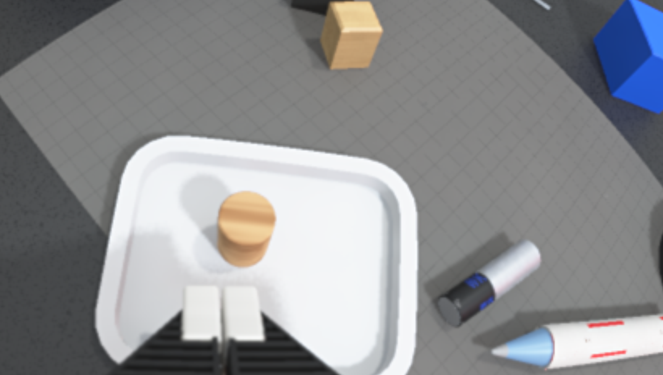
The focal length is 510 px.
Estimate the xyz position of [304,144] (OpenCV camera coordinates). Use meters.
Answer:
(-0.011, -0.018, 0.220)

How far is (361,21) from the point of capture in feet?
0.72

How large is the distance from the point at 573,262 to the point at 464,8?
0.15 metres

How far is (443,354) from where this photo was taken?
0.20 metres

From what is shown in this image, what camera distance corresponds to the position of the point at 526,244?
0.688 feet

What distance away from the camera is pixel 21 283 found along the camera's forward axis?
16.8 cm

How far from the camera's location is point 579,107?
27.3 centimetres

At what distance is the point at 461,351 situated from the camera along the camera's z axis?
0.20 meters

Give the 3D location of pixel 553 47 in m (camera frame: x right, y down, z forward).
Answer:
(0.141, -0.087, 0.291)

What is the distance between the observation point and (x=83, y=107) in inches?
8.10

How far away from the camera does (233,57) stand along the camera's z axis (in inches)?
9.17

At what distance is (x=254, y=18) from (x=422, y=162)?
0.353ft
